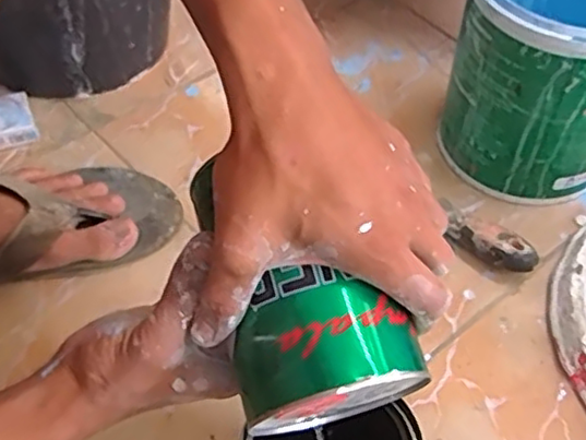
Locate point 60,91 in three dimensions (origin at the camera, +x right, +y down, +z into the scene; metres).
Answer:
(-0.235, -0.128, 0.747)

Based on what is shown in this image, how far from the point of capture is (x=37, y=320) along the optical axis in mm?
587

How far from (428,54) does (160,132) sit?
320 mm

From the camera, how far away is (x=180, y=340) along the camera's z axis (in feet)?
1.165

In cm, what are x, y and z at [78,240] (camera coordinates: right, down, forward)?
(-17.8, 1.9, 59.5)

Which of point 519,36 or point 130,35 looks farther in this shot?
point 130,35

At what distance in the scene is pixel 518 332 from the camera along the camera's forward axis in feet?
1.884

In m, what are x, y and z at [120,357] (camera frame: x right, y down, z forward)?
(-0.089, 0.072, 0.361)

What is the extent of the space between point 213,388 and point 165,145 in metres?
0.376

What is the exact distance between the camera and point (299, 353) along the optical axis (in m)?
0.323

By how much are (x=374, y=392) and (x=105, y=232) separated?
319 mm

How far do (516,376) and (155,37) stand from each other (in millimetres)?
506

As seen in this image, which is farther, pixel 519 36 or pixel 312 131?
pixel 519 36

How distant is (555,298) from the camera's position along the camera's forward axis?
585mm

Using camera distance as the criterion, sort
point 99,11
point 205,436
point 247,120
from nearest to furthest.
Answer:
point 247,120 < point 205,436 < point 99,11

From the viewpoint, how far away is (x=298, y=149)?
0.311 meters

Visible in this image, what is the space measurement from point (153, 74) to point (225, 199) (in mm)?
495

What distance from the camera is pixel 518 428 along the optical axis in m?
0.514

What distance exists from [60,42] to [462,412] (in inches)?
19.73

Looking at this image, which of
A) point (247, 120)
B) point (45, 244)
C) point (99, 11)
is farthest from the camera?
point (99, 11)

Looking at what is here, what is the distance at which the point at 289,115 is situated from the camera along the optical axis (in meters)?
0.310

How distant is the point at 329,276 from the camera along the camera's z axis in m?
0.336

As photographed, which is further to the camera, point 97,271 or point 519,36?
point 97,271
